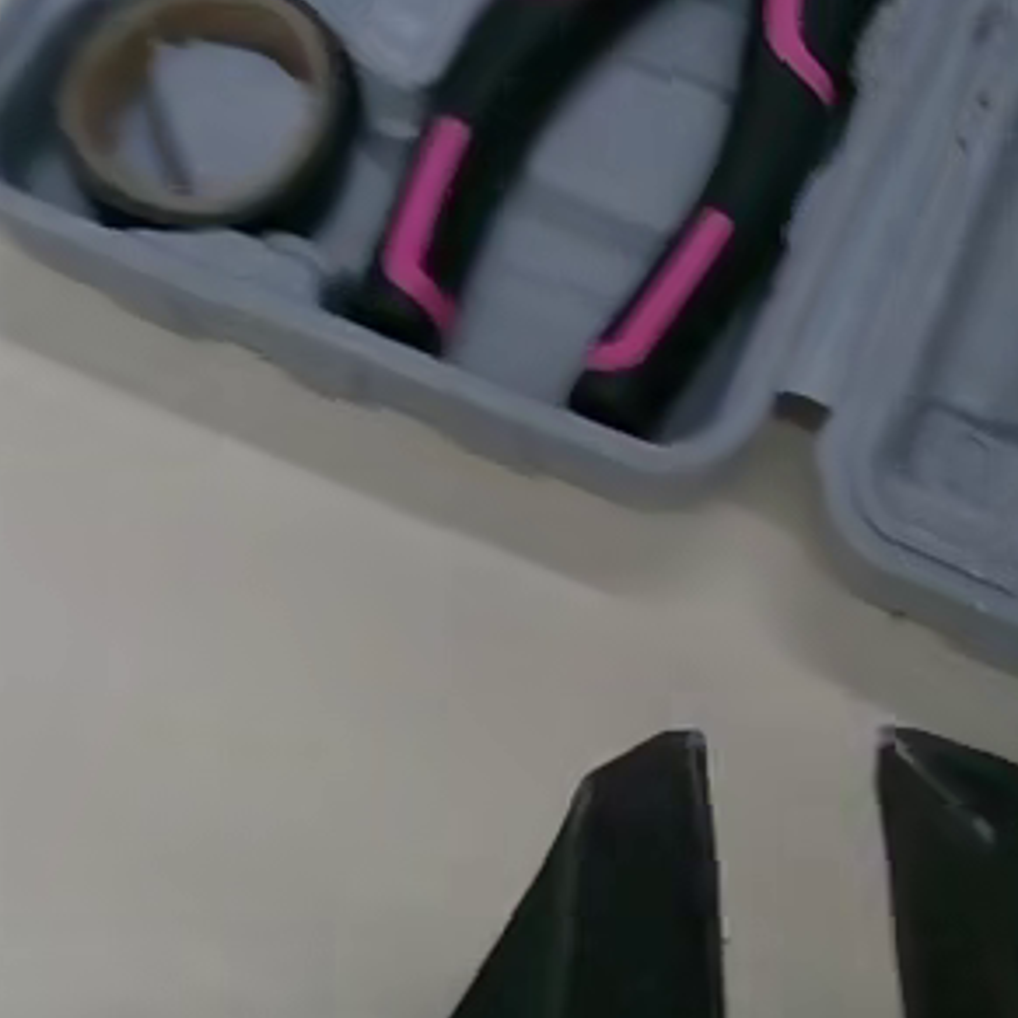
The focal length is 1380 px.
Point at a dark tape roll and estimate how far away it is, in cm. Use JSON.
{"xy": [246, 15], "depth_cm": 19.5}
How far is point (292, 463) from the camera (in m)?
0.188
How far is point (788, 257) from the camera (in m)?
0.188
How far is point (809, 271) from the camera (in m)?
0.187
